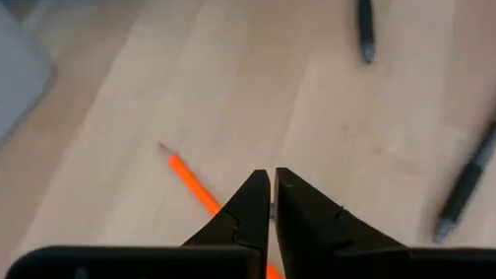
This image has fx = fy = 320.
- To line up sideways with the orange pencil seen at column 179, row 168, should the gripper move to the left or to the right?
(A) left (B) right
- A
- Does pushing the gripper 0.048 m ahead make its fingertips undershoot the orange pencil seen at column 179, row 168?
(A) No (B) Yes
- B
